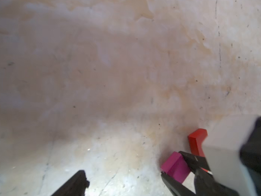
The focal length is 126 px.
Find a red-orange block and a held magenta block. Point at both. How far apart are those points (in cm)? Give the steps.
Red-orange block: at (197, 139), depth ≈ 18.8 cm
Held magenta block: at (173, 166), depth ≈ 16.1 cm
Offset across the image ≈ 5.0 cm
Depth offset = 18.8 - 16.1 = 2.7 cm
Total distance = √(offset across the image² + depth offset²) = √(5.0² + 2.7²) = 5.7 cm
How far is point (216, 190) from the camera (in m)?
0.072
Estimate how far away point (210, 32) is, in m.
0.218
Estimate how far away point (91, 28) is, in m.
0.132
